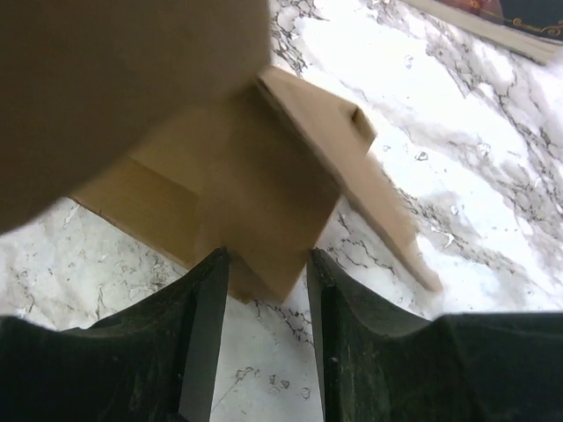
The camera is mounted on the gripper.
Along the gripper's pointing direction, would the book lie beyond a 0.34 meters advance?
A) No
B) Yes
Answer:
A) No
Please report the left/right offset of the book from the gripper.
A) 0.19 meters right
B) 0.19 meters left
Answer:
A) 0.19 meters right
